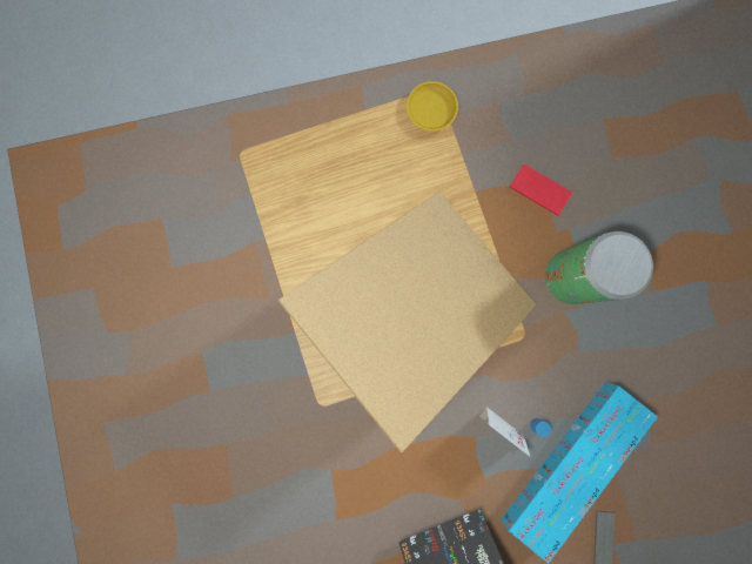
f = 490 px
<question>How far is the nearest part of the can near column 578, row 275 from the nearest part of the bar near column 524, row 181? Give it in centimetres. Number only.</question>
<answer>4</answer>
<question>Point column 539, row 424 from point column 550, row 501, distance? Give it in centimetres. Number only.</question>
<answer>8</answer>
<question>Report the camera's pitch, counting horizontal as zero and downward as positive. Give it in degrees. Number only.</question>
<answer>85</answer>
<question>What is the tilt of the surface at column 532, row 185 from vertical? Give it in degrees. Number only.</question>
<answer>90</answer>
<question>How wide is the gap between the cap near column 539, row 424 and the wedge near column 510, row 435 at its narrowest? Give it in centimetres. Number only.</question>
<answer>1</answer>
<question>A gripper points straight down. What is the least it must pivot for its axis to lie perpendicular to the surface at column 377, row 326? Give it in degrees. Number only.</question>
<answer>31</answer>
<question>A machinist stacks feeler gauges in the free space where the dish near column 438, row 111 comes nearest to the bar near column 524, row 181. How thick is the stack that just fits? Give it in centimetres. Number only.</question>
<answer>10</answer>
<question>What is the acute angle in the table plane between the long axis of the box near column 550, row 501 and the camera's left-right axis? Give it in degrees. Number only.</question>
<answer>51</answer>
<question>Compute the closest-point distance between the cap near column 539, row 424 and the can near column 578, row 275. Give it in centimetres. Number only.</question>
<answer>14</answer>
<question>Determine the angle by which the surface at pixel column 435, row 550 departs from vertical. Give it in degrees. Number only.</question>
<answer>47</answer>
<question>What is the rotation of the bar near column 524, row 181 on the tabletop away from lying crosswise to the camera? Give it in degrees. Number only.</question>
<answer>32</answer>
